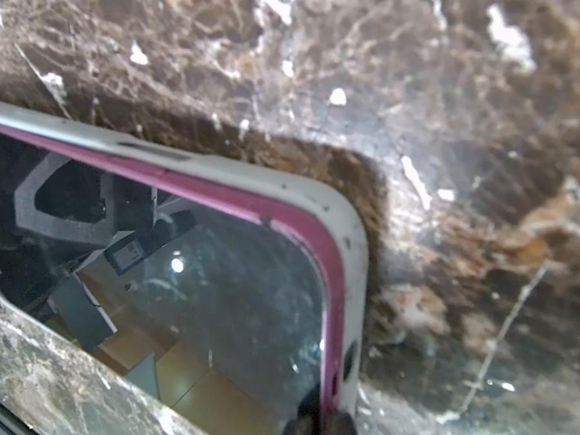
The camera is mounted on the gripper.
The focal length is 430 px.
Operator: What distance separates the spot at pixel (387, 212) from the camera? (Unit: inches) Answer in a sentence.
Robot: The spot at pixel (387, 212) is at a depth of 3.3 inches.
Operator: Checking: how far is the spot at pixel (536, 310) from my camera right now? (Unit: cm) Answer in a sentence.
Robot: The spot at pixel (536, 310) lies at roughly 7.6 centimeters from the camera.
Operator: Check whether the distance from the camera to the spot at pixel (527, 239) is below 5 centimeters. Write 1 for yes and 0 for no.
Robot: 0
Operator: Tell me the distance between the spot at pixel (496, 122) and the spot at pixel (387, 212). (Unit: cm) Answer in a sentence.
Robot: The Euclidean distance from the spot at pixel (496, 122) to the spot at pixel (387, 212) measures 2.6 centimeters.
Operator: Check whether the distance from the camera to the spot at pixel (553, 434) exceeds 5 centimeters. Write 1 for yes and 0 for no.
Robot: 1
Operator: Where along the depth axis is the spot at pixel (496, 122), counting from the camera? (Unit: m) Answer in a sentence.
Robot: The distance from the camera to the spot at pixel (496, 122) is 0.067 meters.
